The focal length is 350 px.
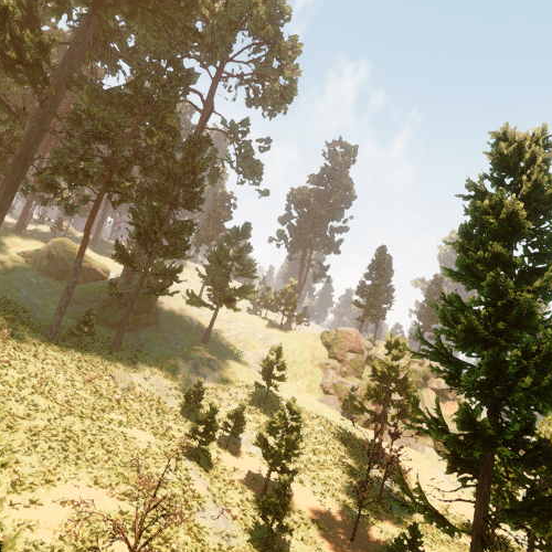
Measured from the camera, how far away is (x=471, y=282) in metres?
17.4

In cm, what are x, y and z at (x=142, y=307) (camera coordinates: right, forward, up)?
(-1577, 4097, -376)

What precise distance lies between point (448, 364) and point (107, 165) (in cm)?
3393

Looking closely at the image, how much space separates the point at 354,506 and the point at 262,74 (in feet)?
157

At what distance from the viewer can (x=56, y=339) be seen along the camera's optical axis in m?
29.9

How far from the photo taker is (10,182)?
30.9 metres

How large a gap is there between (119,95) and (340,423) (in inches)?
1591

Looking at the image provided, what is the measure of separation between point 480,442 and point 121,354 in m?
30.1

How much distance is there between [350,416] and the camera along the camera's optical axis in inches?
1682

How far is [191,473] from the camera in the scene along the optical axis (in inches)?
781

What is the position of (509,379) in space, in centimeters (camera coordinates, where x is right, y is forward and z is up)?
(996, 1552, -444)

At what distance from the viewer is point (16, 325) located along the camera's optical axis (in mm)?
26631

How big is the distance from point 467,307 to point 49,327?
3114cm

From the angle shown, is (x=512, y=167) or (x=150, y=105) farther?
(x=150, y=105)

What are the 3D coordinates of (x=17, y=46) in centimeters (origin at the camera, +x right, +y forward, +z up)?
(-2030, 2703, 1788)

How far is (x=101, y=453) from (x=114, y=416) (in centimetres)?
430

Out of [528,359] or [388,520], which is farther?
[388,520]

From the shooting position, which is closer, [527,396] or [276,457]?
[527,396]

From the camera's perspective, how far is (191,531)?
1555cm

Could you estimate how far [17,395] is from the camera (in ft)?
60.8

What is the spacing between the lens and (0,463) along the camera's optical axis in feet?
15.2

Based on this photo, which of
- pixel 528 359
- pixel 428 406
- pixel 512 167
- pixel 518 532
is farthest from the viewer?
pixel 428 406

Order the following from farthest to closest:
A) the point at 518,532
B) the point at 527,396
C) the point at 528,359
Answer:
the point at 518,532 → the point at 527,396 → the point at 528,359
